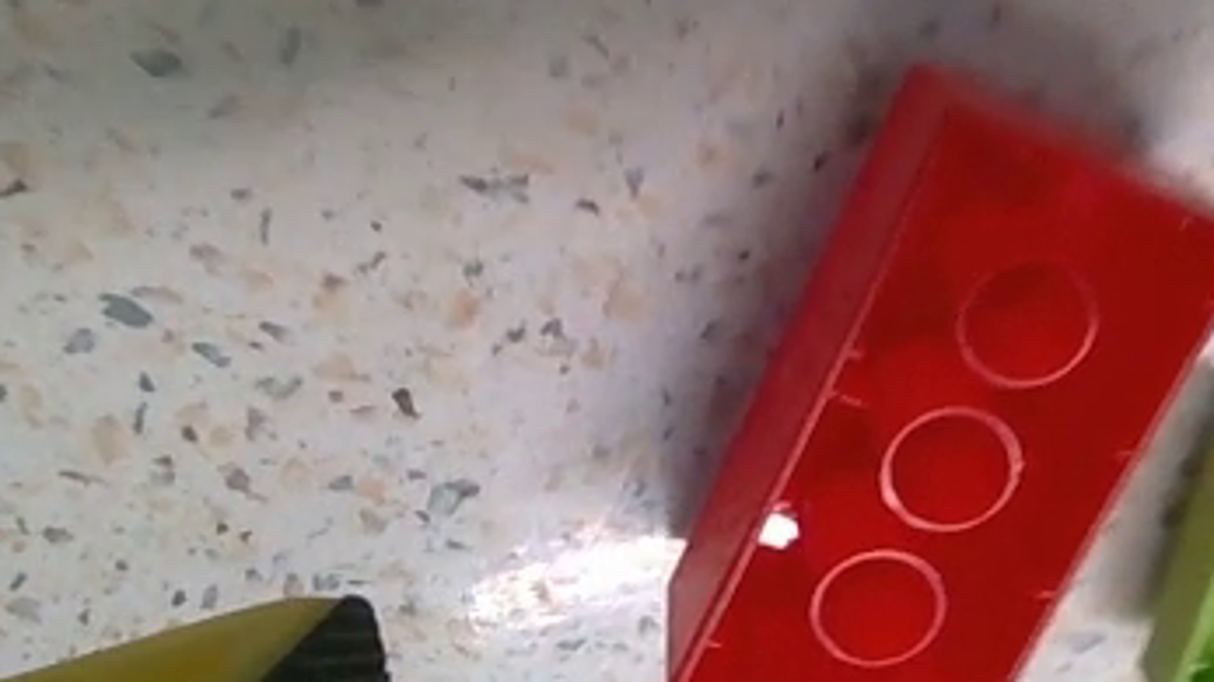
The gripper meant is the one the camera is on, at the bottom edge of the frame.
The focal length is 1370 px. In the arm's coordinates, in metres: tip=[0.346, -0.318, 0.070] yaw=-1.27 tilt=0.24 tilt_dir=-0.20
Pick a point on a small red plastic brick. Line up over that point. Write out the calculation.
Small red plastic brick: at (960, 424)
Going straight down, the gripper lands at: (768, 455)
Gap right in the image ≈ 0.017 m
Gap up in the image ≈ 0.002 m
Image right, in the arm's axes = (cos(yaw), sin(yaw)) = (cos(-1.27), sin(-1.27)) = (0.296, -0.955)
Image up, in the arm's axes = (-sin(yaw), cos(yaw)) = (0.955, 0.296)
Move = gap right · image right + gap up · image up = 0.017 · (0.296, -0.955) + 0.002 · (0.955, 0.296) = (0.007, -0.016) m
New position = tip + move = (0.346, -0.318) + (0.007, -0.016) = (0.353, -0.334) m
Distance to move = √(0.007² + (-0.016)²) = 0.017 m
Lined up already (within 0.02 m)? 0.017 < 0.02, so yes
